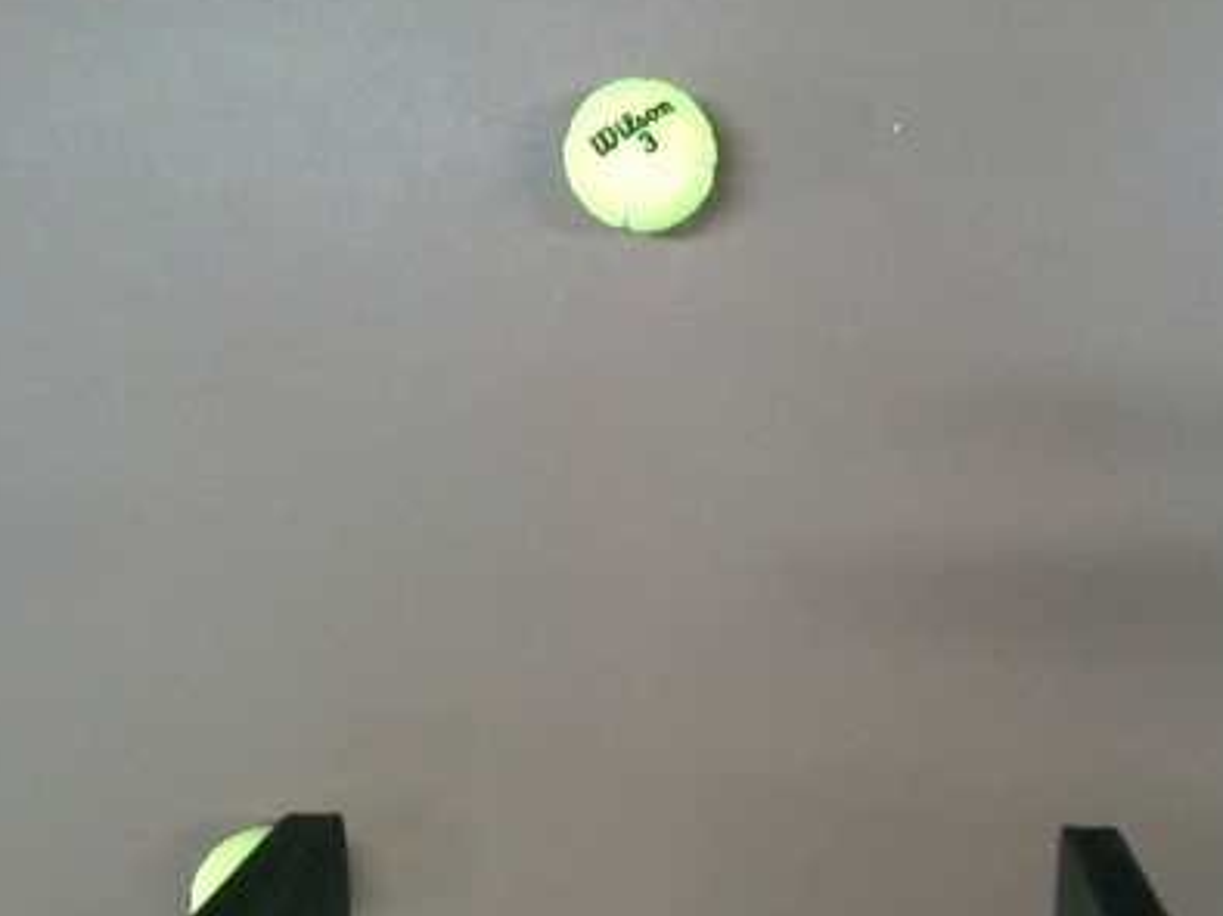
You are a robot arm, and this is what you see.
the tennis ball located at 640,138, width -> Maybe 0.066 m.
